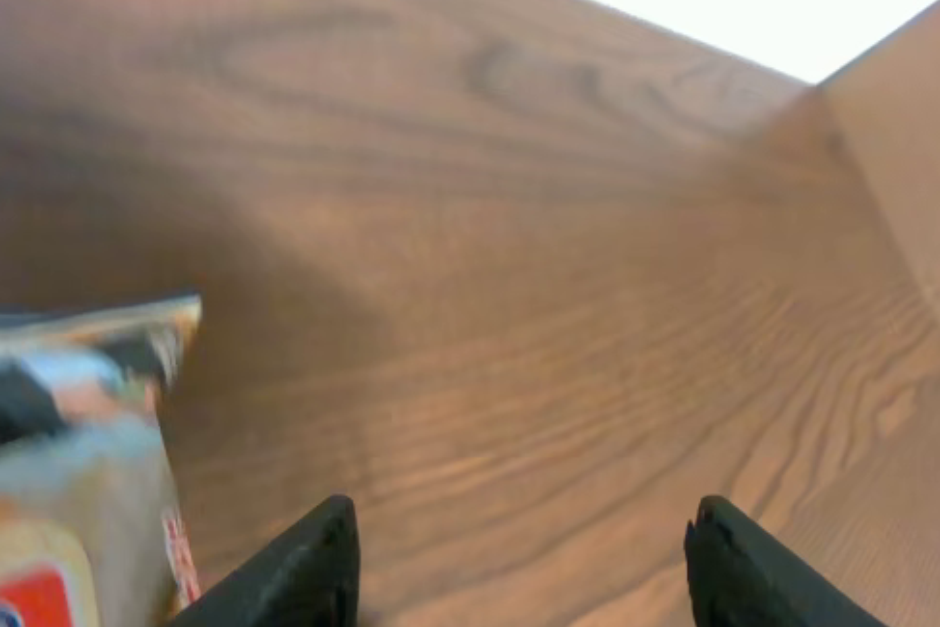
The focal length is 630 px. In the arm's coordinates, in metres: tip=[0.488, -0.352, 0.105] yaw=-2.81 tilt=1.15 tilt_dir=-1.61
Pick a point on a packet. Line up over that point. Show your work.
Packet: at (45, 568)
Spot straight below the gripper: (264, 599)
Error right in the image ≈ -0.054 m
Error up in the image ≈ -0.007 m (measured in the arm's xy plane; from this camera angle, the point appears above the landing spot)
Image right, in the arm's axes = (cos(yaw), sin(yaw)) = (cos(-2.81), sin(-2.81)) = (-0.946, -0.326)
Image up, in the arm's axes = (-sin(yaw), cos(yaw)) = (0.326, -0.946)
Move = error right · image right + error up · image up = -0.054 · (-0.946, -0.326) + (-0.007) · (0.326, -0.946) = (0.049, 0.024) m
New position = tip + move = (0.488, -0.352) + (0.049, 0.024) = (0.537, -0.328) m
Distance to move = √(0.049² + 0.024²) = 0.055 m
Lined up already (within 0.02 m)? 0.055 ≥ 0.02, so no
